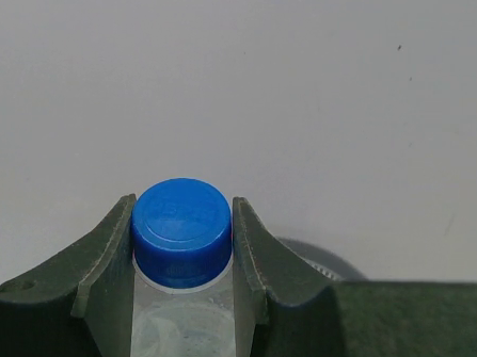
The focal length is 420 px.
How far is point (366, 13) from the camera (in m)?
0.348
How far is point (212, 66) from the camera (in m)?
0.384
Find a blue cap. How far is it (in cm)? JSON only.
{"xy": [180, 227], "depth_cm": 12.1}
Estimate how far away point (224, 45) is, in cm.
37.6
